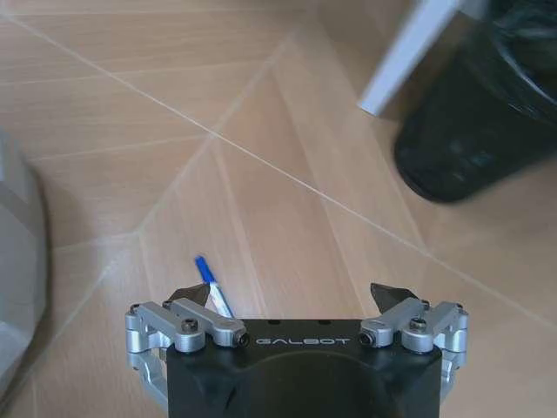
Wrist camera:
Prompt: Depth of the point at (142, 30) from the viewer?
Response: 59.4 centimeters

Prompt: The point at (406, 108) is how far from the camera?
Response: 66.1 centimeters

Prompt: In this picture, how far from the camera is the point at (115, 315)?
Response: 42.3 centimeters

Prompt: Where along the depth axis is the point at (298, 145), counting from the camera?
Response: 57.2 centimeters

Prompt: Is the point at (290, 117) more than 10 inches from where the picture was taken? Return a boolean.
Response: True

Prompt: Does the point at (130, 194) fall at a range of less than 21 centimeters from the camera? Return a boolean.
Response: False

